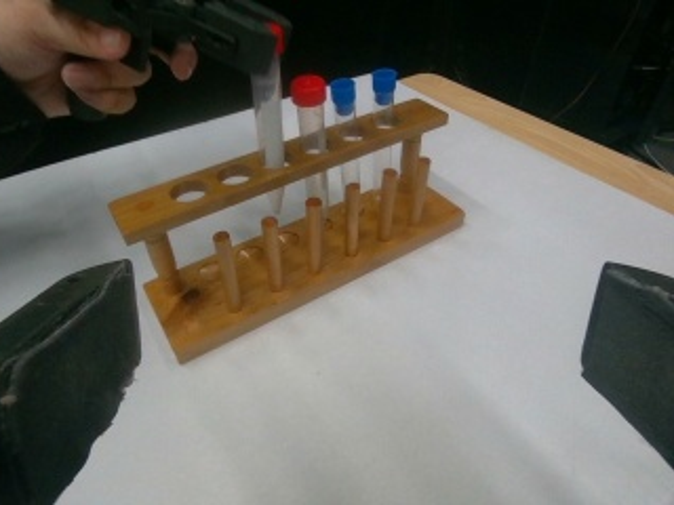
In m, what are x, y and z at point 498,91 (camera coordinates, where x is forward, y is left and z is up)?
(1.502, -0.518, 0.521)

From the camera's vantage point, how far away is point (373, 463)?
0.233 metres

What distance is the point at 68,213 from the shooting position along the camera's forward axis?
39.4cm

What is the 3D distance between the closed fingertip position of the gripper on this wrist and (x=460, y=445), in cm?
16.9

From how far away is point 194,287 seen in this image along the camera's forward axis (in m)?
0.305

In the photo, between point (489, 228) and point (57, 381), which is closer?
point (57, 381)

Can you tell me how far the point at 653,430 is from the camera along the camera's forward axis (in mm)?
76

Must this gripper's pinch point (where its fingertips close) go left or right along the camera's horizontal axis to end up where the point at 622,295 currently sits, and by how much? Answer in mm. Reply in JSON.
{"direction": "right", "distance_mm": 46}

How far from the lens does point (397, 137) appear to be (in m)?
0.322

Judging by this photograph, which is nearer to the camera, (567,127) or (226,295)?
(226,295)

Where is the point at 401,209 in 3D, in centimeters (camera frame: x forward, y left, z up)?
(36.5, -5.0, 3.4)

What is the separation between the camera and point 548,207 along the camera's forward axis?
395 mm

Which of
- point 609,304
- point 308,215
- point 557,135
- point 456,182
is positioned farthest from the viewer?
point 557,135

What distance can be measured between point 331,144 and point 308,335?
0.128m

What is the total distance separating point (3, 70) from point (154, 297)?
0.165m

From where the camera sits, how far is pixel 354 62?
144.3cm

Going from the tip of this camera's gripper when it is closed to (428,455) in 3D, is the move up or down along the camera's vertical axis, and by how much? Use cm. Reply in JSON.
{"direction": "down", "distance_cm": 9.8}

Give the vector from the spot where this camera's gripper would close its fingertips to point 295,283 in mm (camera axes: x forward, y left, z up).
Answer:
(195, 31, -14)

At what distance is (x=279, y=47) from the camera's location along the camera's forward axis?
0.791ft

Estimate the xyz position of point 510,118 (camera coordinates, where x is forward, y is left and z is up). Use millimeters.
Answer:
(559, -208, 161)

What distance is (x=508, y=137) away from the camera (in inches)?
19.05

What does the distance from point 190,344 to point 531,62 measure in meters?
1.453

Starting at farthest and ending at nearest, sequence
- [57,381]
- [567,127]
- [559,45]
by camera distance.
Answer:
[567,127] > [559,45] > [57,381]

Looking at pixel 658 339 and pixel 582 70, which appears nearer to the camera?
pixel 658 339

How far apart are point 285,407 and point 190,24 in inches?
8.16

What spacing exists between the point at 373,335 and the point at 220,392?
10.0 centimetres

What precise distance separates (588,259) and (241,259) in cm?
25.5
